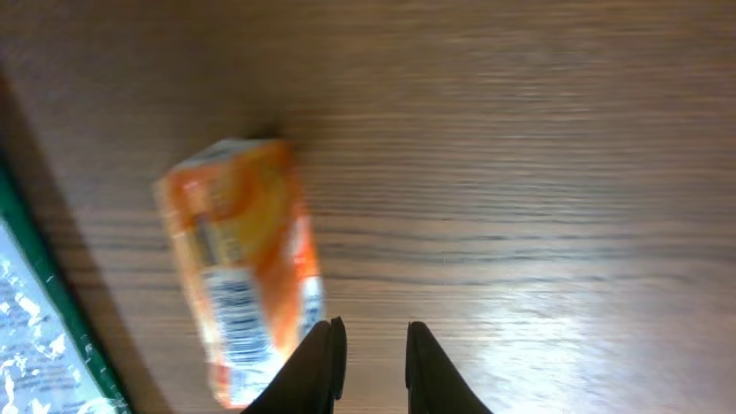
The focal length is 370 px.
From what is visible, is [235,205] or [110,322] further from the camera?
[110,322]

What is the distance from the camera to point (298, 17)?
13.0cm

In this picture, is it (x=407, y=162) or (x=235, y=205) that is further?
(x=407, y=162)

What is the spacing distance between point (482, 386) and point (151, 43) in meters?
0.198

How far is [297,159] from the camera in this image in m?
0.144

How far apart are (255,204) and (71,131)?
9.1 centimetres

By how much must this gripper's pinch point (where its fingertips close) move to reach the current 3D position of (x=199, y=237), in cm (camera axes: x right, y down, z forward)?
(-4.8, -2.6, 1.3)

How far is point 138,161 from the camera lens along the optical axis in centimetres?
14.6

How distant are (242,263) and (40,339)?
118mm

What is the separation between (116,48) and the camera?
0.134m

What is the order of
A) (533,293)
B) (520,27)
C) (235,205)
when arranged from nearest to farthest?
(235,205), (520,27), (533,293)

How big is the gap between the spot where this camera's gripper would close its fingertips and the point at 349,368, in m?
0.086

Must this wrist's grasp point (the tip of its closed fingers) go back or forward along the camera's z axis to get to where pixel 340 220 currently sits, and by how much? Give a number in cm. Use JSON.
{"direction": "forward", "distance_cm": 5.6}

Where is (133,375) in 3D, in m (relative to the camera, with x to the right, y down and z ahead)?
(-0.109, 0.080, 0.175)

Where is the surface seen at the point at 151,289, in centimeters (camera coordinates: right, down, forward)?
(-9.3, 3.6, 16.1)

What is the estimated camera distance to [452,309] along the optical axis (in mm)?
161

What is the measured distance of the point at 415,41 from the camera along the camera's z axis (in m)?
0.131

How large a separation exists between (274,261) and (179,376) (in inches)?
4.04

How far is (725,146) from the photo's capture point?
0.456 ft

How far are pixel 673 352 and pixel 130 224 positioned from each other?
24.2cm

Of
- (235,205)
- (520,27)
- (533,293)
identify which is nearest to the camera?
(235,205)

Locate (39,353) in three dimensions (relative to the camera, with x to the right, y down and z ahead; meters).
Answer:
(-0.139, 0.063, 0.158)

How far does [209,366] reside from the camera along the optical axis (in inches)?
6.78

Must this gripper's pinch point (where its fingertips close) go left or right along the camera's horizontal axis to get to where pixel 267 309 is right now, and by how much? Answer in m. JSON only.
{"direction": "left", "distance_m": 0.030}

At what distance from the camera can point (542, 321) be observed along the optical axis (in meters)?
0.162

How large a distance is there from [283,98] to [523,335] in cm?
14.2

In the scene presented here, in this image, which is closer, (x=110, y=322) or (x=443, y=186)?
(x=443, y=186)
